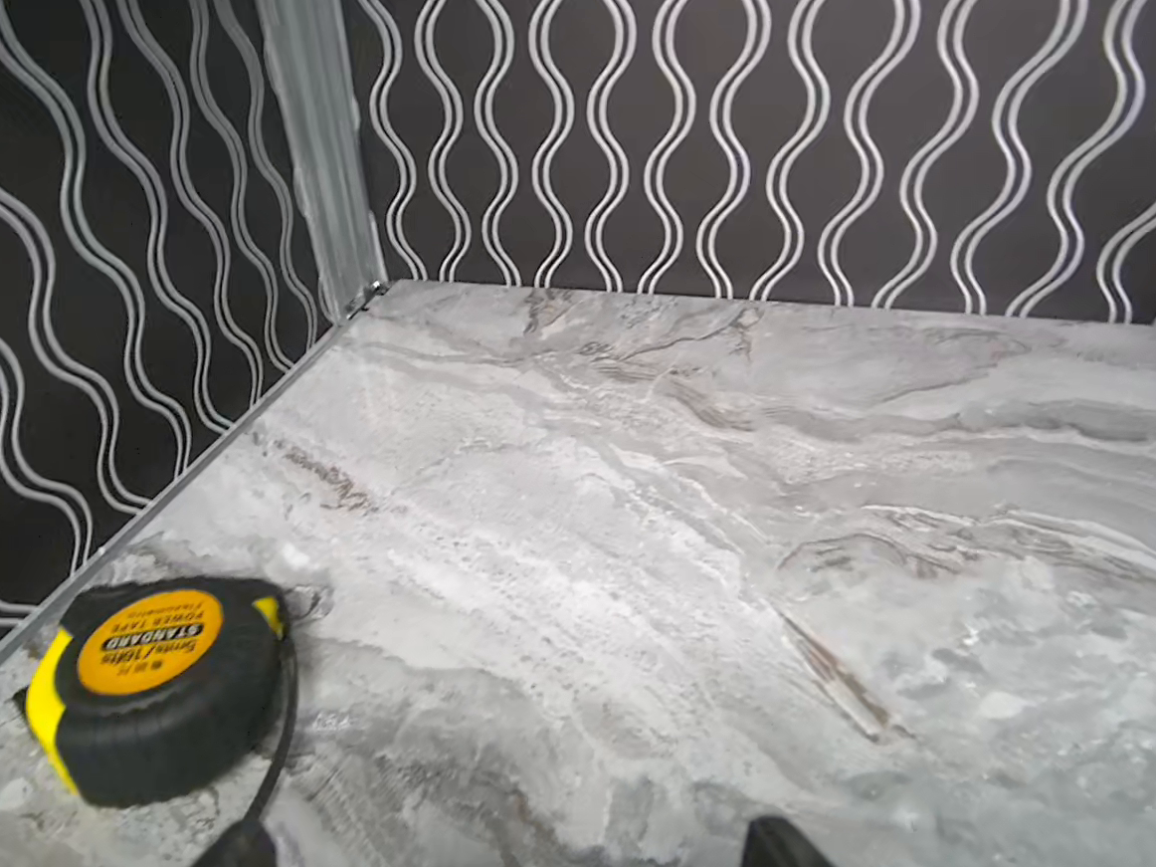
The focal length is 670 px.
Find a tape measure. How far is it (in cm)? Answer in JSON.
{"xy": [159, 695], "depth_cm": 18.4}
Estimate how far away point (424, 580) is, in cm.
26.6
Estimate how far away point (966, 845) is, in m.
0.178
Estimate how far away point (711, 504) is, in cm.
29.3
